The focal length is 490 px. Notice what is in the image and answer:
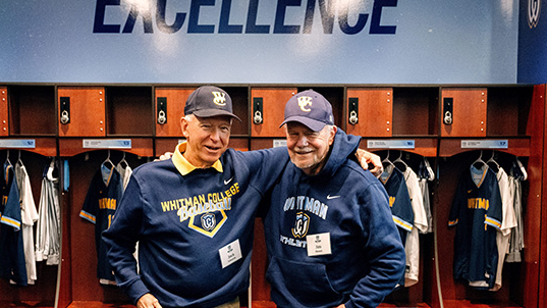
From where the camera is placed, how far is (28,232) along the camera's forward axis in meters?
3.45

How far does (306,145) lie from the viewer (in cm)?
164

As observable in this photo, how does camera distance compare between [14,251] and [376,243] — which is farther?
[14,251]

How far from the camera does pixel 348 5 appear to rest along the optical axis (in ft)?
13.1

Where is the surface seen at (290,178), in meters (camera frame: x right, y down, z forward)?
(0.06, 0.09, 1.80)

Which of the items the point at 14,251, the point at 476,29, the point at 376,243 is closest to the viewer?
the point at 376,243

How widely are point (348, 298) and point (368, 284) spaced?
11cm

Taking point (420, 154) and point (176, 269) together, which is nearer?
point (176, 269)

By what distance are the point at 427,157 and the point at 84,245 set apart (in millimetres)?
2701

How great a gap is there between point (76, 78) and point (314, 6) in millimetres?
1997

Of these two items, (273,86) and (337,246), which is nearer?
(337,246)

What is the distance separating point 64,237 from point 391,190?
8.09 feet

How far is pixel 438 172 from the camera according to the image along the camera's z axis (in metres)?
3.80

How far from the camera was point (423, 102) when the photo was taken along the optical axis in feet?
12.8

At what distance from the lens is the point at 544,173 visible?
360 centimetres

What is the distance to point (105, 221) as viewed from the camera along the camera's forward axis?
3535 mm

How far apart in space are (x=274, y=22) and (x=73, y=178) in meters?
2.01

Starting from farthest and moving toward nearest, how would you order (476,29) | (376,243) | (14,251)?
(476,29), (14,251), (376,243)

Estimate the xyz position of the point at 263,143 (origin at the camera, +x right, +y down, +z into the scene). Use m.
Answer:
(-0.08, -0.08, 3.56)

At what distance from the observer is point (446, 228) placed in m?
3.96

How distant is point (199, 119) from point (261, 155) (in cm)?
31

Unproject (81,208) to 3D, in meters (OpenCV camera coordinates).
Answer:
(-1.46, 0.41, 3.64)

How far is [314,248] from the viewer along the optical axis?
1.66 meters
